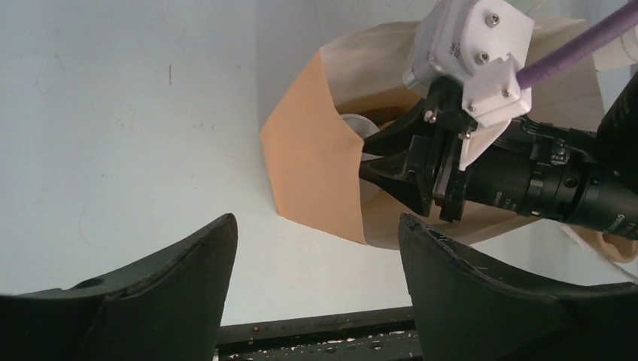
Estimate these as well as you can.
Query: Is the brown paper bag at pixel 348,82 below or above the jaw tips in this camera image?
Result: above
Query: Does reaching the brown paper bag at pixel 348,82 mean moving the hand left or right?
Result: right
